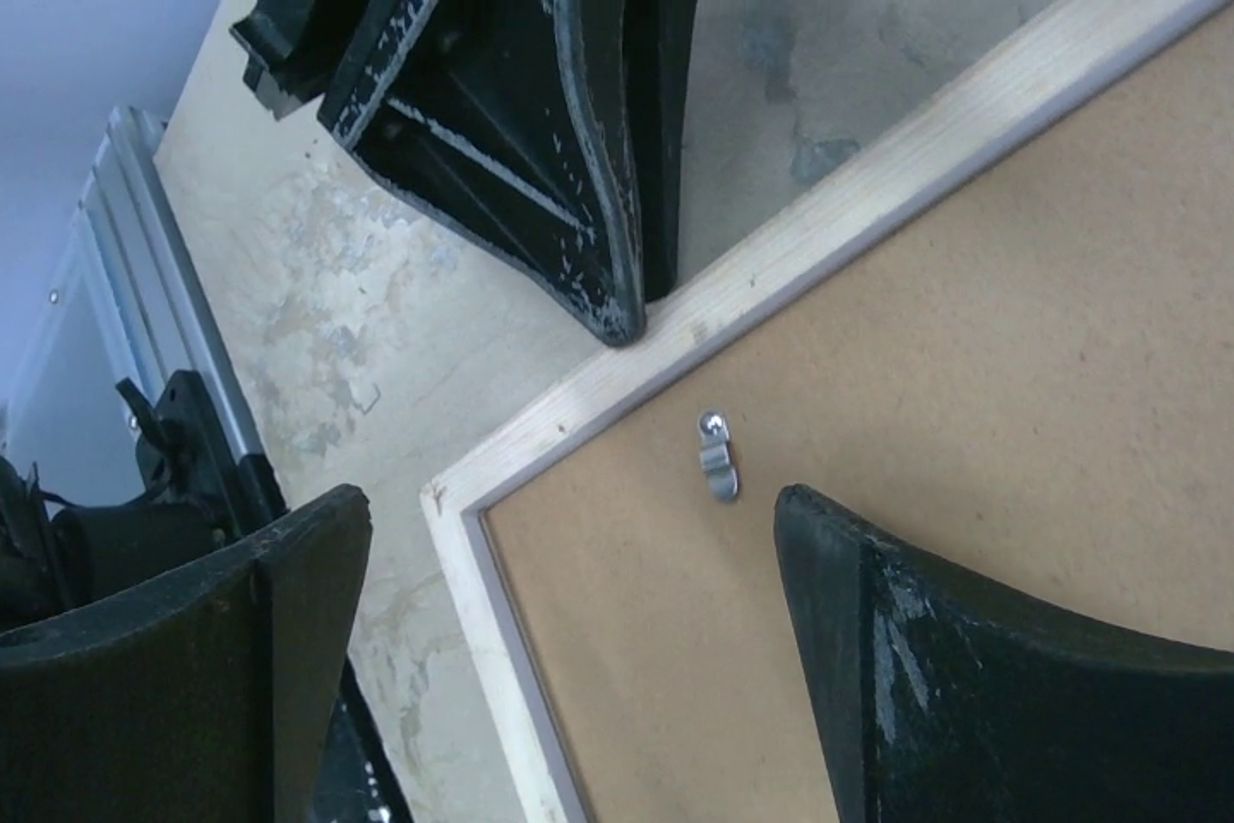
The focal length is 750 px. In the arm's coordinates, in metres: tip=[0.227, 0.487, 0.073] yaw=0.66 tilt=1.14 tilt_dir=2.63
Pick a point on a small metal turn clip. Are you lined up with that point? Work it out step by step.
Small metal turn clip: pixel (718, 467)
Going straight down, the gripper lands at: (697, 499)
Gap right in the image ≈ 0.008 m
Gap up in the image ≈ 0.007 m
Image right, in the arm's axes = (cos(yaw), sin(yaw)) = (cos(0.66), sin(0.66)) = (0.790, 0.613)
Image up, in the arm's axes = (-sin(yaw), cos(yaw)) = (-0.613, 0.790)
Move = gap right · image right + gap up · image up = 0.008 · (0.790, 0.613) + 0.007 · (-0.613, 0.790) = (0.002, 0.010) m
New position = tip + move = (0.227, 0.487) + (0.002, 0.010) = (0.229, 0.497) m
Length of the move = √(0.002² + 0.010²) = 0.010 m
Lined up (within 0.02 m)? 0.010 < 0.02, so yes
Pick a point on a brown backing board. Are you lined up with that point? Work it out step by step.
Brown backing board: pixel (1017, 386)
Going straight down, the gripper lands at: (697, 499)
Gap right in the image ≈ 0.072 m
Gap up in the image ≈ 0.021 m
Image right, in the arm's axes = (cos(yaw), sin(yaw)) = (cos(0.66), sin(0.66)) = (0.790, 0.613)
Image up, in the arm's axes = (-sin(yaw), cos(yaw)) = (-0.613, 0.790)
Move = gap right · image right + gap up · image up = 0.072 · (0.790, 0.613) + 0.021 · (-0.613, 0.790) = (0.044, 0.061) m
New position = tip + move = (0.227, 0.487) + (0.044, 0.061) = (0.271, 0.548) m
Length of the move = √(0.044² + 0.061²) = 0.075 m
Lined up (within 0.02 m)? 0.075 ≥ 0.02, so no
